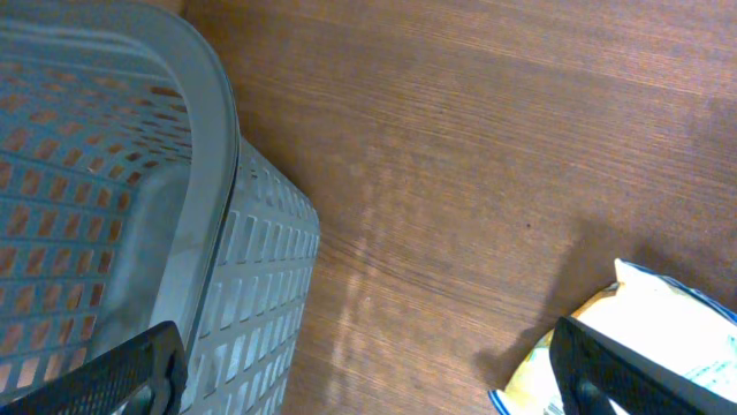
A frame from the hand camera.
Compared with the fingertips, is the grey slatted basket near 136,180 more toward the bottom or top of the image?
top
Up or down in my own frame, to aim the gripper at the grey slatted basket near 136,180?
down
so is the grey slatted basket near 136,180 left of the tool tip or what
yes
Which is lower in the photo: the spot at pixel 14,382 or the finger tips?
the spot at pixel 14,382
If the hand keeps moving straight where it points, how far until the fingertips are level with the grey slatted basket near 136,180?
12.6 in
